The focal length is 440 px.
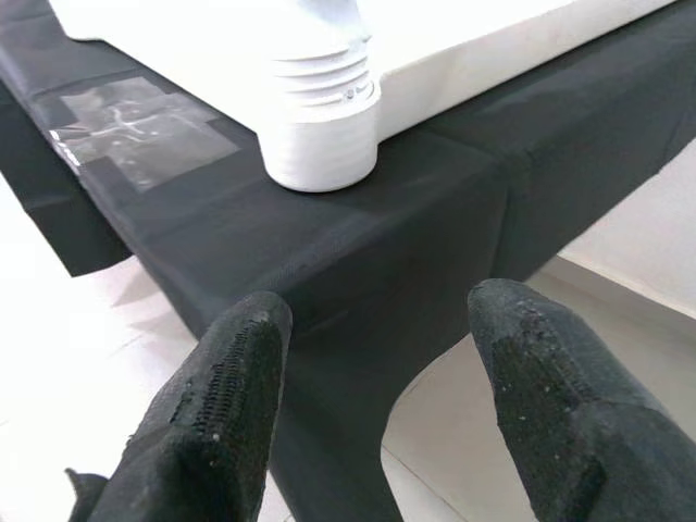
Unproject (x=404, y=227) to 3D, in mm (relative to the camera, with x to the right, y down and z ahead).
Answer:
(19, -14, 170)

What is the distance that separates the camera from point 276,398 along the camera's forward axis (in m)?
0.087

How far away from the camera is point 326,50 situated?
0.135 meters

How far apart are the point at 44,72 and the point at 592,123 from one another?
1.197 feet

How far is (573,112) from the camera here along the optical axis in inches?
9.08

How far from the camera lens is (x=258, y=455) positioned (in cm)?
7.3

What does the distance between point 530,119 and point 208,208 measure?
0.165m

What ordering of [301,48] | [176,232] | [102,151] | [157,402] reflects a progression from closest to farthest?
[157,402] < [301,48] < [176,232] < [102,151]

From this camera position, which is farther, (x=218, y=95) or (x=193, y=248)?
(x=218, y=95)

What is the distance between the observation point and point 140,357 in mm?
929

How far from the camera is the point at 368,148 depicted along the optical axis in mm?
177

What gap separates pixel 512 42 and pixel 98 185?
0.723 feet

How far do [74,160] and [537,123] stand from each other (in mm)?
235

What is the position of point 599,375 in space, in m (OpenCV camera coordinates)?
(0.035, 0.016, 0.062)

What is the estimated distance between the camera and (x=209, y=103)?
24.7 cm

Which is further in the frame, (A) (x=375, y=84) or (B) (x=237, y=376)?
(A) (x=375, y=84)

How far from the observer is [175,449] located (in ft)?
0.188

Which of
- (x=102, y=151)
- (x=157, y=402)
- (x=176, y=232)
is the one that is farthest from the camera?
(x=102, y=151)

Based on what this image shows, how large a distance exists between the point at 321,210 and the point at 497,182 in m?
0.083

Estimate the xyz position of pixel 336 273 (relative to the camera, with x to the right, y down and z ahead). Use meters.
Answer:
(-0.006, 0.004, 0.155)

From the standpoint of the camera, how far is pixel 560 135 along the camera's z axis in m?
0.220

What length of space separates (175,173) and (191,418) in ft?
0.540

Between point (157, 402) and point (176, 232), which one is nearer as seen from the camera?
point (157, 402)
